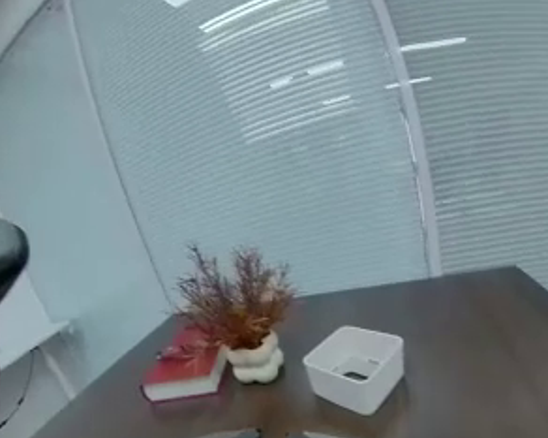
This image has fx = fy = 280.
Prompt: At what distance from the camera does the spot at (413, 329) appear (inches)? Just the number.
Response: 22.1

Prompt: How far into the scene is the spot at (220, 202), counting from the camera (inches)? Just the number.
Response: 42.1

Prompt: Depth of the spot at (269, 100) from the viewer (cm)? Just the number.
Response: 95.4

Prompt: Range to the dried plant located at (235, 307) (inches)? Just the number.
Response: 18.9

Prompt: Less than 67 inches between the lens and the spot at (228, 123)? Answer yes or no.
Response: yes

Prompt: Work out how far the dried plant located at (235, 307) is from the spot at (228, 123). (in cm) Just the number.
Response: 72.8

